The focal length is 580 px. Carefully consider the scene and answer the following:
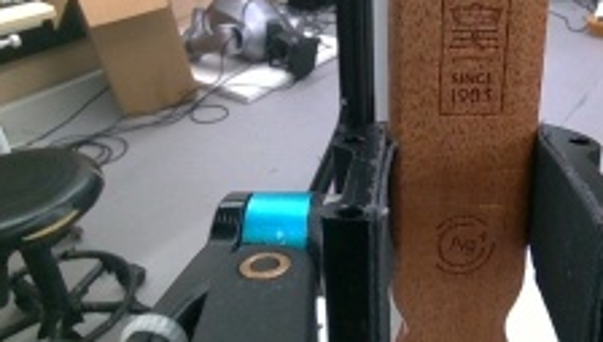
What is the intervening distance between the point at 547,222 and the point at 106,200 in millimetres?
1925

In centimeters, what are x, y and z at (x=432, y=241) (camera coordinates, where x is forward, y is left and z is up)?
(9.7, -2.2, -1.2)

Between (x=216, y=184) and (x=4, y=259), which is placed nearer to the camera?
(x=4, y=259)

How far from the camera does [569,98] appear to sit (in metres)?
2.21

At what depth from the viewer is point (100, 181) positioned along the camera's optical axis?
1.21m

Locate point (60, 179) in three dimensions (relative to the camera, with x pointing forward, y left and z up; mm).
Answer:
(1184, 443, -13)

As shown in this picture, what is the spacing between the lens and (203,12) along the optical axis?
2.72 meters

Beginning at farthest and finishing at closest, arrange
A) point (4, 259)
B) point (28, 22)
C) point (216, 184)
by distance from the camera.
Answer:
point (216, 184), point (28, 22), point (4, 259)

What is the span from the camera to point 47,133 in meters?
2.33

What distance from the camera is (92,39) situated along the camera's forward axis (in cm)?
213.8

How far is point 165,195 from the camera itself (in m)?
1.90

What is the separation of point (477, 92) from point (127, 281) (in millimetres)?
1424

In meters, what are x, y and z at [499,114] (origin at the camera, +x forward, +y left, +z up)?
(0.090, -0.032, 0.009)

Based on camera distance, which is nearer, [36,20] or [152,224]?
[36,20]

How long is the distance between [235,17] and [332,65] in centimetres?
47.3

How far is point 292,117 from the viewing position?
2275 mm

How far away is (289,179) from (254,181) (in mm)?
111

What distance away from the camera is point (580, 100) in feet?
7.12

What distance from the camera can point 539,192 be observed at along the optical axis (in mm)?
91

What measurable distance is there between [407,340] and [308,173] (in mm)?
1834

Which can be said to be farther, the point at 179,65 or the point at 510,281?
the point at 179,65

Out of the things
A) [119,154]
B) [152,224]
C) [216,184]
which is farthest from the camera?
[119,154]

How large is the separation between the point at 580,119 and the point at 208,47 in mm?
1592
